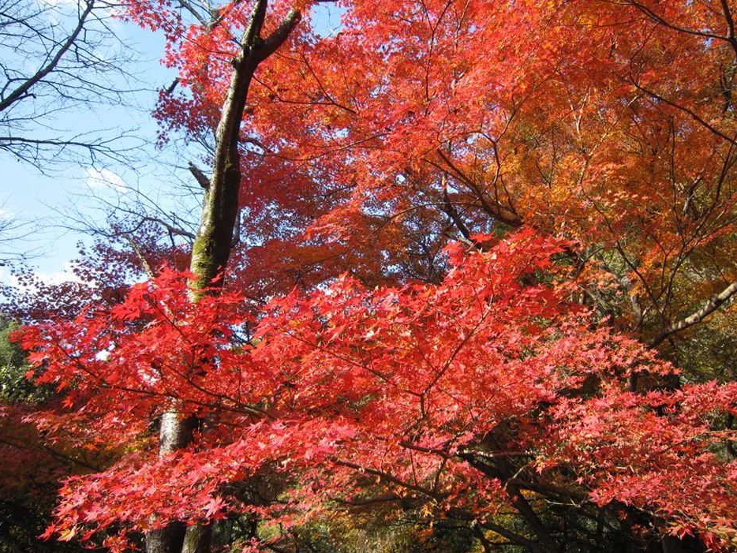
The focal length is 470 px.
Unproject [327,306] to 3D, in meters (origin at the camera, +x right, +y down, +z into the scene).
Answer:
(-0.24, 0.17, 2.75)

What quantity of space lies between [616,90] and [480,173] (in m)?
2.78

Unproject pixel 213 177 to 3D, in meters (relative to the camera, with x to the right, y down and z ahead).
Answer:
(-1.55, -0.99, 4.76)

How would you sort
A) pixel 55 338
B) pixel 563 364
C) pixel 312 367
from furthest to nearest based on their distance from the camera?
pixel 563 364, pixel 312 367, pixel 55 338

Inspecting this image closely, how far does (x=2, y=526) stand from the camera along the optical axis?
891 centimetres

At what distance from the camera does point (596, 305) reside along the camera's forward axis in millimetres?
7672

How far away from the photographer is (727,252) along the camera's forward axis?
8697mm

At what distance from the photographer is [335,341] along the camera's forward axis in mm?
3045

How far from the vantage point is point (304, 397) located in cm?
350

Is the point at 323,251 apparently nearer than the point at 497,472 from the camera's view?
No

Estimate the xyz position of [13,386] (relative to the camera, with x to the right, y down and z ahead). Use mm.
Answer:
(-7358, 2277, 9863)

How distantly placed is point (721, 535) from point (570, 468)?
2.03 meters

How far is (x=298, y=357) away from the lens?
346cm

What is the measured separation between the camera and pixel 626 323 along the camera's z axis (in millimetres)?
8038

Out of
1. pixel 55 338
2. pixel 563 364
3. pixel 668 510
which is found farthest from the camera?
pixel 563 364

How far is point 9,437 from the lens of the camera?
7.52 m

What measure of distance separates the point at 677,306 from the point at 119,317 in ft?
31.6

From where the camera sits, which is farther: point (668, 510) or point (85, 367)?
point (668, 510)

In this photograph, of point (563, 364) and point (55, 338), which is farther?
point (563, 364)

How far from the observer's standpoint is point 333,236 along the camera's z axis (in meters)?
8.27

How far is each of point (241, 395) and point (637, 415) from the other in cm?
369

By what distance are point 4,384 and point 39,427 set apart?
7544 mm

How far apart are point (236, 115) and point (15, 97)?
10.3 ft
